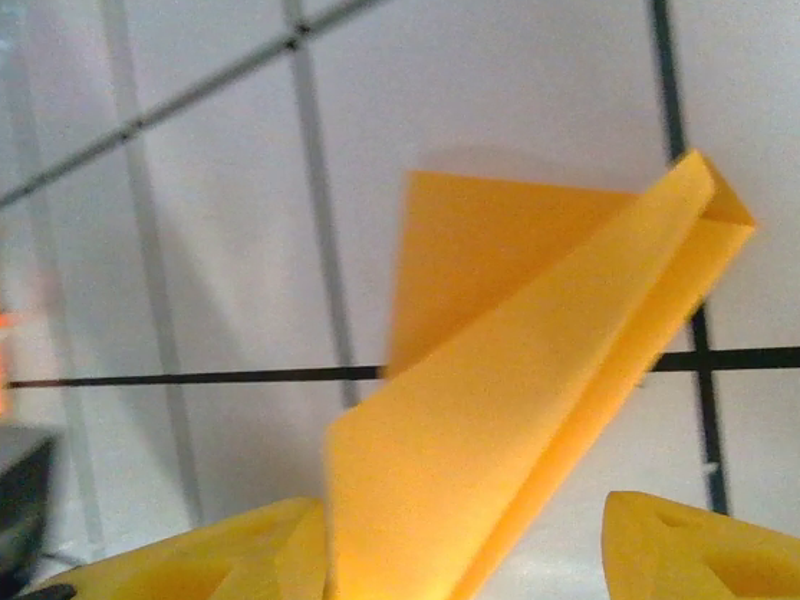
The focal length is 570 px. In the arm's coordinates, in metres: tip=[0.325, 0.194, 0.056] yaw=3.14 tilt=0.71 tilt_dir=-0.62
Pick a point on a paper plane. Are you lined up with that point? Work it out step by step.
Paper plane: at (522, 381)
Going straight down, the gripper lands at: (571, 451)
Gap right in the image ≈ -0.009 m
Gap up in the image ≈ 0.017 m
Image right, in the arm's axes = (cos(yaw), sin(yaw)) = (cos(3.14), sin(3.14)) = (-1.000, 0.002)
Image up, in the arm's axes = (-sin(yaw), cos(yaw)) = (-0.002, -1.000)
Move = gap right × image right + gap up × image up = -0.009 × (-1.000, 0.002) + 0.017 × (-0.002, -1.000) = (0.009, -0.017) m
New position = tip + move = (0.325, 0.194) + (0.009, -0.017) = (0.334, 0.177) m
Distance to move = √(0.009² + (-0.017)²) = 0.019 m
Lined up (within 0.02 m)? 0.019 < 0.02, so yes
